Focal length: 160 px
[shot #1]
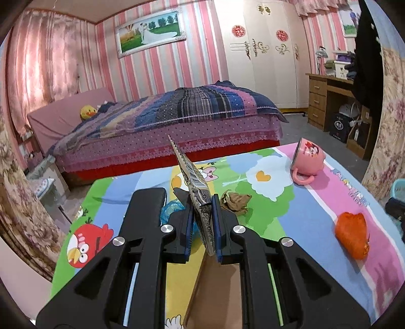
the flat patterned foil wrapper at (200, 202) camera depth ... 106 millimetres
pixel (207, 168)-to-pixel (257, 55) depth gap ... 1517 millimetres
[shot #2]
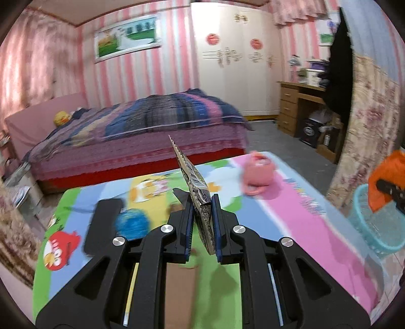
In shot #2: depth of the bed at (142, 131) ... 972 millimetres
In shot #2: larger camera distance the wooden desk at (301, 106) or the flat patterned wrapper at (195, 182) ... the wooden desk
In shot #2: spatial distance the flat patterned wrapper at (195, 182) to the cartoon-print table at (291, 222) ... 246 millimetres
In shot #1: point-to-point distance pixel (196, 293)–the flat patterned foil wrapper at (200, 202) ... 150 millimetres
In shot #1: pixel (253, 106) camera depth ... 952 millimetres
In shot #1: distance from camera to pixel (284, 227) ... 215 millimetres
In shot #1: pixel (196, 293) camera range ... 149 millimetres
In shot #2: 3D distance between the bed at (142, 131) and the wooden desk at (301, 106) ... 1881 millimetres
